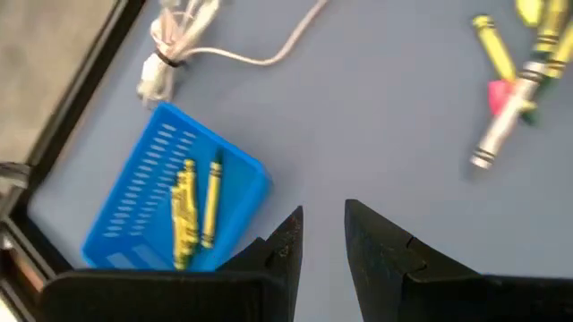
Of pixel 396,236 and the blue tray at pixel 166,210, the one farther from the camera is the blue tray at pixel 166,210.
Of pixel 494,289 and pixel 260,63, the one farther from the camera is pixel 260,63.
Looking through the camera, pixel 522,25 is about 21.3 cm away.
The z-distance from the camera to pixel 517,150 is 20.7 cm.
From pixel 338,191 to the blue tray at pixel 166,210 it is 17.0 cm.
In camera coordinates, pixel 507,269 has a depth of 20.3 cm.
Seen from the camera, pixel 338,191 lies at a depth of 24.2 cm.
